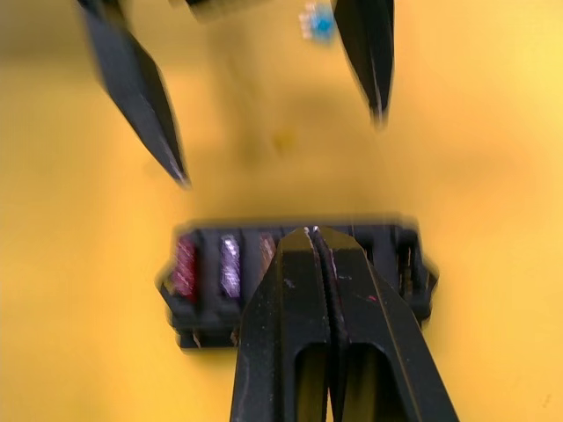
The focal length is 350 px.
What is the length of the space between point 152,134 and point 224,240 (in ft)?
0.14

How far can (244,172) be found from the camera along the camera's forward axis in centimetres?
16.6

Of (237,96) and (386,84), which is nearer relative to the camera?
(386,84)

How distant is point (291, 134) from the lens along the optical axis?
0.17 metres

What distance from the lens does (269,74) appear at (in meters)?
0.19

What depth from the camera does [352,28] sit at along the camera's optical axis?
125mm

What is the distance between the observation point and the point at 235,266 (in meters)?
0.12

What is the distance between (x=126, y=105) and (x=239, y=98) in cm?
7.9

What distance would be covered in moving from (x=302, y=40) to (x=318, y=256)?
162 mm

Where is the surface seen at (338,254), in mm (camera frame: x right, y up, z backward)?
(12, -9, -74)

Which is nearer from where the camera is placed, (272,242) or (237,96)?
(272,242)

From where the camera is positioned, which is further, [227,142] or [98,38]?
[227,142]

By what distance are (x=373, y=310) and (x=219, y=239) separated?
0.250 ft

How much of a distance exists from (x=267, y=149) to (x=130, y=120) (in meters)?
0.07

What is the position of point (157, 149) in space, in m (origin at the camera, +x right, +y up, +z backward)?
(-0.042, 0.021, -0.118)

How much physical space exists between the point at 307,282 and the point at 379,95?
8.2 centimetres

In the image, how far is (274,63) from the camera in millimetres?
191

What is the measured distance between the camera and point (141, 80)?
0.370ft

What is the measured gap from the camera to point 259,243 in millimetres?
127

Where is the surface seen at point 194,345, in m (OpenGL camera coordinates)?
(-0.033, -0.051, -0.132)

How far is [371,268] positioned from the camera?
7.3 centimetres
